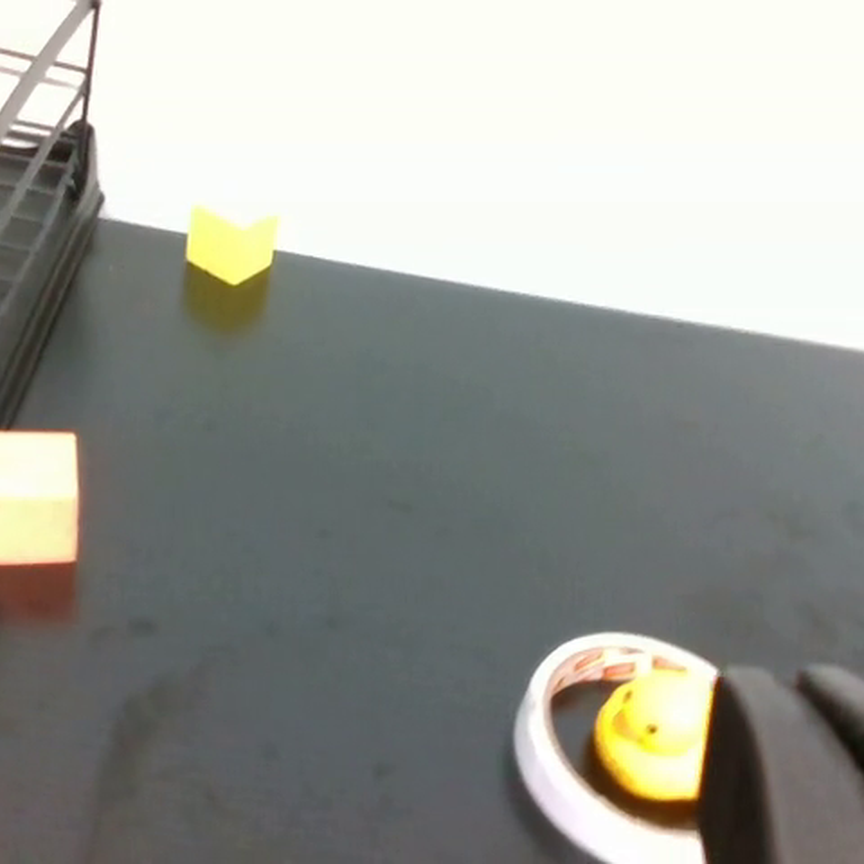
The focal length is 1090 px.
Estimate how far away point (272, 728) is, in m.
0.390
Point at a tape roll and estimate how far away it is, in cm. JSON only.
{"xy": [585, 818], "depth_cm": 36.5}
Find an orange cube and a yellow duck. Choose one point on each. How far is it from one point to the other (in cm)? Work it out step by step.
Orange cube: at (26, 468), depth ≈ 41.0 cm
Yellow duck: at (654, 719), depth ≈ 38.0 cm
Offset across the image ≈ 24.2 cm
Depth offset = 41.0 − 38.0 = 3.0 cm
Total distance = √(offset across the image² + depth offset²) = √(24.2² + 3.0²) = 24.4 cm
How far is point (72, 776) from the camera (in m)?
0.362
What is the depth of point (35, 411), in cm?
48.9
